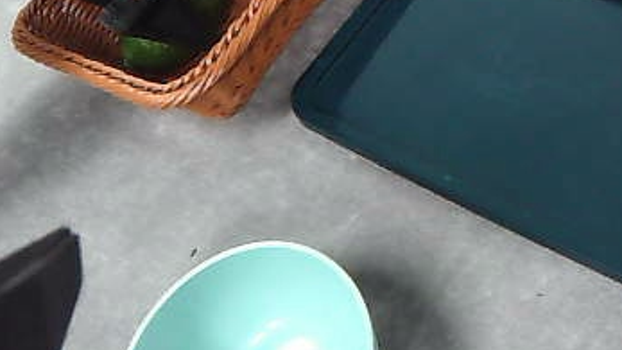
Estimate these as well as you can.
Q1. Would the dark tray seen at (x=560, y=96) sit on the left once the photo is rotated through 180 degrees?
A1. Yes.

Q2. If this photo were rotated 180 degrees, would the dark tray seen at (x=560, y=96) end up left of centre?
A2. Yes.

